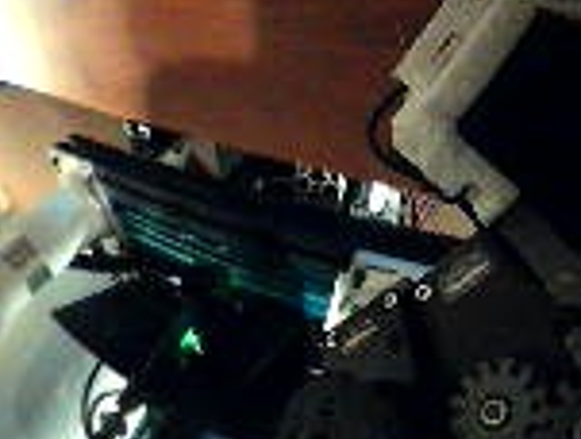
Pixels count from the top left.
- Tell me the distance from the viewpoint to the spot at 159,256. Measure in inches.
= 16.9
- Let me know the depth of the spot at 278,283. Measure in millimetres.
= 345
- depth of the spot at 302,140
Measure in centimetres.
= 13.9
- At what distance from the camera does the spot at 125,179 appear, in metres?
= 0.331
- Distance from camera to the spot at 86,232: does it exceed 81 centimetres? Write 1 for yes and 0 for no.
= 0
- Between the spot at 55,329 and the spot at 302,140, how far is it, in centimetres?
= 93.4
